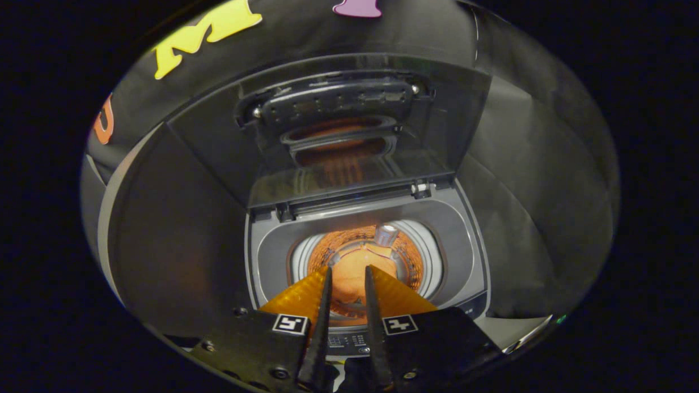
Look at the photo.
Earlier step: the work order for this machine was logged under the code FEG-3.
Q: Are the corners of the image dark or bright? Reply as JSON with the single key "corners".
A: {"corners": "dark"}
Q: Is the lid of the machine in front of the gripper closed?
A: No, it's open.
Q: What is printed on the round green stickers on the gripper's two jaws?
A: They're square black-and-white markers, not round green stickers.
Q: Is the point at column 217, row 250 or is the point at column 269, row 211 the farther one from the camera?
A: the point at column 269, row 211
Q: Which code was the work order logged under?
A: The work order was logged under FEG-3.
